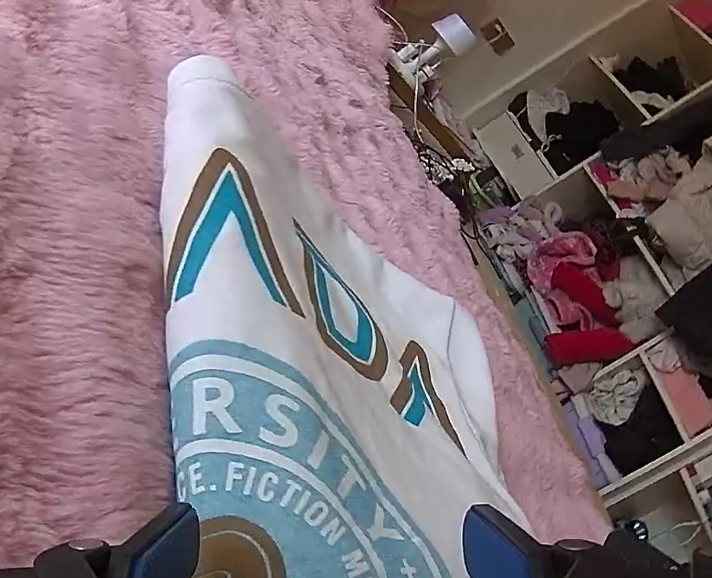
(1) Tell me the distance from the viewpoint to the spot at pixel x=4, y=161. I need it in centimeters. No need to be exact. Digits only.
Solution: 19
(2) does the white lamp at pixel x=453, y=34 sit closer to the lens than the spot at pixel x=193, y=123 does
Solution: no
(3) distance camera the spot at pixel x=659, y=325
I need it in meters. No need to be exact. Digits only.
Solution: 1.92
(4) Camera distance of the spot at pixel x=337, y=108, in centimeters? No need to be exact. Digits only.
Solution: 74
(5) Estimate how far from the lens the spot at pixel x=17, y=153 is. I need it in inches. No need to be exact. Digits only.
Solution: 8
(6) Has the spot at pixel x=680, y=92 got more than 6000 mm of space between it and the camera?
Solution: no
